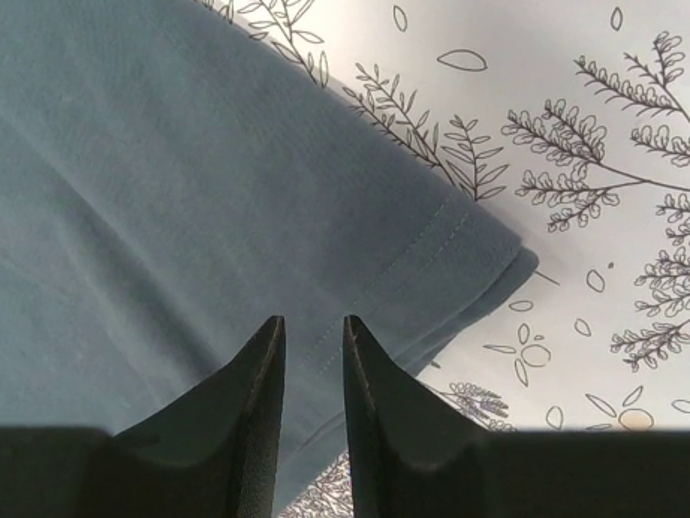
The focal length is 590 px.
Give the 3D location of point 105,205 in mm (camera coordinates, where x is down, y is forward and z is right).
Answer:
(-16, 178, -74)

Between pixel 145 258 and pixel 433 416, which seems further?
pixel 145 258

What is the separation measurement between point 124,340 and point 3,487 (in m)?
0.181

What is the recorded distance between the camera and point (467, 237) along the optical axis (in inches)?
6.31

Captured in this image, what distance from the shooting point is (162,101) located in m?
0.159

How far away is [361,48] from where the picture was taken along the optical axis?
0.145 meters

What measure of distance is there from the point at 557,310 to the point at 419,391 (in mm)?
86

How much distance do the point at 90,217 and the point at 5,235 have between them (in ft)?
0.128

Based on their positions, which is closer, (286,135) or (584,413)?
(286,135)

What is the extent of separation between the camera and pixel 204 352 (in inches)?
7.77

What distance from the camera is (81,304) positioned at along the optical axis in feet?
0.668

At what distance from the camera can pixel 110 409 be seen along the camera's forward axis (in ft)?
0.744

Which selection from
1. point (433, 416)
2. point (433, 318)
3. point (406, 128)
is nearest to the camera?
point (433, 416)

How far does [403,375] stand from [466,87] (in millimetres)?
76

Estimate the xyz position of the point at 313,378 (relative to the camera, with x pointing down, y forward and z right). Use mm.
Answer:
(39, 193, -10)

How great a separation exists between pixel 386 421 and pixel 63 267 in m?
0.155

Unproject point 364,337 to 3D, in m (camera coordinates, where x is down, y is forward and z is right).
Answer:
(0.017, 0.127, 0.004)

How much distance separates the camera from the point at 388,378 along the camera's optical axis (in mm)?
102

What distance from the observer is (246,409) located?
0.087m

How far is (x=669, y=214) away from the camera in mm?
149

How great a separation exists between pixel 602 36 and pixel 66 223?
16.2 cm

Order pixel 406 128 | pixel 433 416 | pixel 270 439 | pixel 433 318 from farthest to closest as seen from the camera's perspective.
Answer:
1. pixel 433 318
2. pixel 406 128
3. pixel 270 439
4. pixel 433 416
